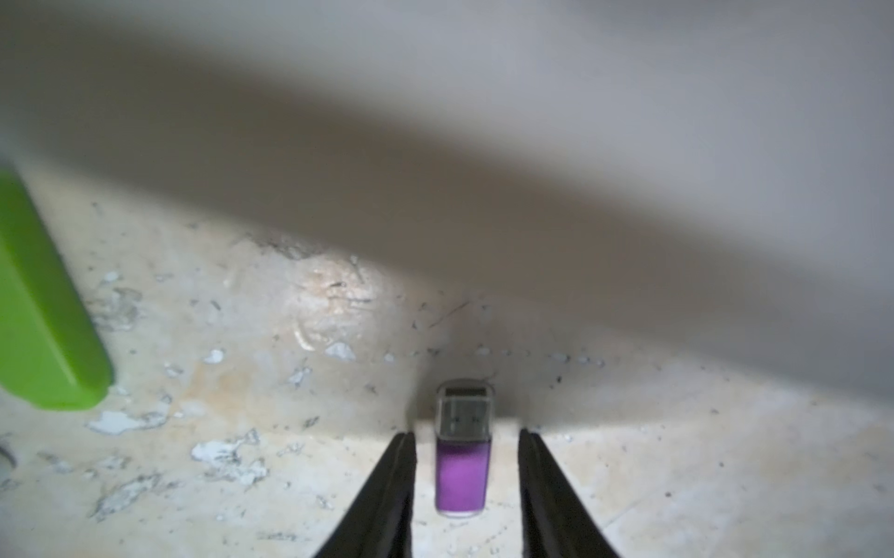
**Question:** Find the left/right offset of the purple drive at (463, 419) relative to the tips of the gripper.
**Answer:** 2 millimeters right

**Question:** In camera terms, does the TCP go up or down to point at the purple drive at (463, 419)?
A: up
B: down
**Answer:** A

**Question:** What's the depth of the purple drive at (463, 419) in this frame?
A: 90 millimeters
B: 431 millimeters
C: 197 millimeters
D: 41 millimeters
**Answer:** A

